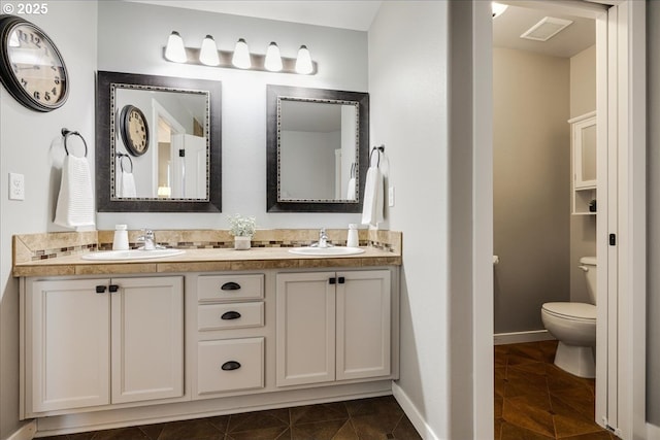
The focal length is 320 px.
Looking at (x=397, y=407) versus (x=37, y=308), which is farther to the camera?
(x=397, y=407)

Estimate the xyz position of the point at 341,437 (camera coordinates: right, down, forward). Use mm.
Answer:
(56, 1030, 1514)

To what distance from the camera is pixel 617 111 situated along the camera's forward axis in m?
1.48

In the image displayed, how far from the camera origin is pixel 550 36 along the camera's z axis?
240cm

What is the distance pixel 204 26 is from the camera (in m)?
2.16

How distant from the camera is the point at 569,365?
2.12 meters

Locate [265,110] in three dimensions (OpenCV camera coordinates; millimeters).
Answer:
(-448, -761, 2225)

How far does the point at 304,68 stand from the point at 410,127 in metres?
1.01

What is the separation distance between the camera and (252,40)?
2.22 m

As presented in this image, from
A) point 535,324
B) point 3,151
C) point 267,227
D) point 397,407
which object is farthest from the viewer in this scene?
point 535,324

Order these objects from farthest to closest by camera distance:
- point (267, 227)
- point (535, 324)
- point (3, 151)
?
point (535, 324)
point (267, 227)
point (3, 151)

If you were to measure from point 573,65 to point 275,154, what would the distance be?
2587 millimetres

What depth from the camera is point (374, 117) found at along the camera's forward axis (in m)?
2.24

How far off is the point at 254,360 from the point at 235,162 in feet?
4.18

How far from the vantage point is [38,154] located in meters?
1.58

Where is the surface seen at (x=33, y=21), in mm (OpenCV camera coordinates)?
(-1417, -951, 1528)

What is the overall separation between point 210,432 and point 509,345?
7.41 ft

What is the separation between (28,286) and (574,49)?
3.91m

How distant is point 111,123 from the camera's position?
2.03 m

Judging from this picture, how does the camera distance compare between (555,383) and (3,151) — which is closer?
(3,151)

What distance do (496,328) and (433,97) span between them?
2.03 meters

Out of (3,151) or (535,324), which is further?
(535,324)

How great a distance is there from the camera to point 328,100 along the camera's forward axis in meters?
2.30
